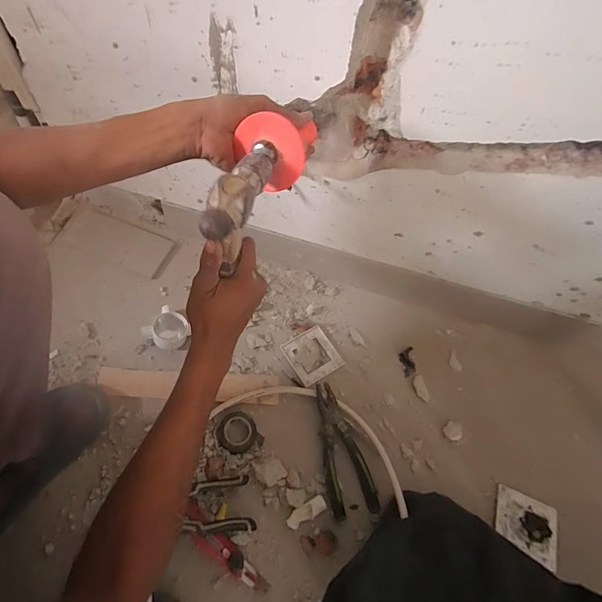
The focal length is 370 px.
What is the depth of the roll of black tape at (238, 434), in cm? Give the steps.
Edges: (226, 413), (245, 453)
Physical span across the view: about 7.1 cm
Apparent span = sqrt((245 - 226)^2 + (453 - 413)^2) = 44 px
Depth = focal length * physical span / apparent span = 370 * 7.1 / 44 = 59.7 cm
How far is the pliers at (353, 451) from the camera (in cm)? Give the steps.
Edges: (315, 389), (344, 517)
Physical span across the view: about 20.8 cm
Apparent span = sqrt((344 - 315)^2 + (517 - 389)^2) = 131 px
Depth = focal length * physical span / apparent span = 370 * 20.8 / 131 = 58.7 cm
